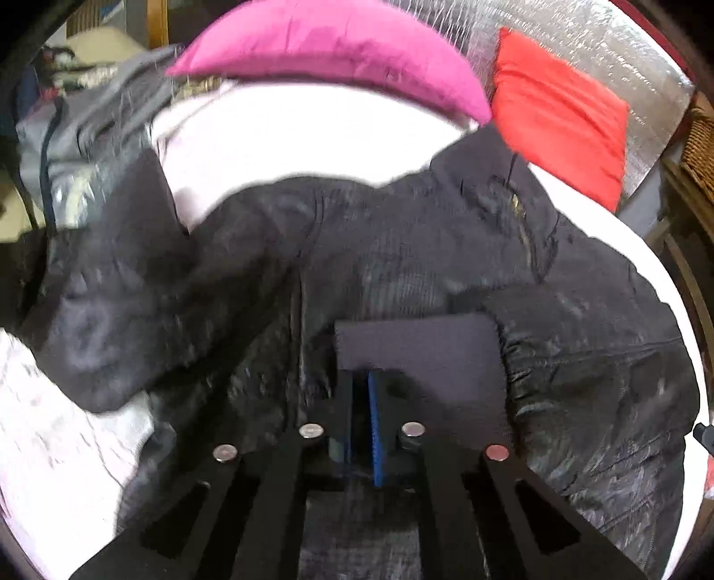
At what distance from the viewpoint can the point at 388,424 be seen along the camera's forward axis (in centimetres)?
8.1

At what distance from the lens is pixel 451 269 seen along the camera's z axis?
177 millimetres

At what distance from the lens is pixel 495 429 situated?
0.10 metres

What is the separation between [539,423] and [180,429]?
0.15 m

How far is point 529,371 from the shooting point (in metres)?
0.11

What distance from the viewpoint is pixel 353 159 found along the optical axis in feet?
0.88

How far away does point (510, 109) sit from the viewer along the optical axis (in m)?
0.37

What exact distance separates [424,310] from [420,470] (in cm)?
10.4

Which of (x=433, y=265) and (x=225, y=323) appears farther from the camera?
(x=433, y=265)

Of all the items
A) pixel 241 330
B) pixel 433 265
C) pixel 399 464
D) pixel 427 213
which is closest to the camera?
pixel 399 464

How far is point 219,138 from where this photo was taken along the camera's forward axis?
0.27 metres

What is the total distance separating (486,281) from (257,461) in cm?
17.4

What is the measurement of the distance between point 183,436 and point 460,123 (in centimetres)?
37.0

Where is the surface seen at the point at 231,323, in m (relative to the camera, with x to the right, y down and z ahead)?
(-0.057, 0.007, 0.116)

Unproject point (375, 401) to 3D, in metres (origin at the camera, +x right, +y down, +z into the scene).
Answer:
(0.006, 0.033, 0.092)

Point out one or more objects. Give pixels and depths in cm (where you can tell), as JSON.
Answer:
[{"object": "pink pillow", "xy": [330, 49]}, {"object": "red pillow", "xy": [562, 116]}, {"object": "black jacket", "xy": [402, 250], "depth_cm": 17.8}, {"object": "white bed", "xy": [313, 134], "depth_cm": 26.2}]

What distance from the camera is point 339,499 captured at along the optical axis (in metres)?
0.10

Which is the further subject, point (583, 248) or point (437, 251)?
point (583, 248)
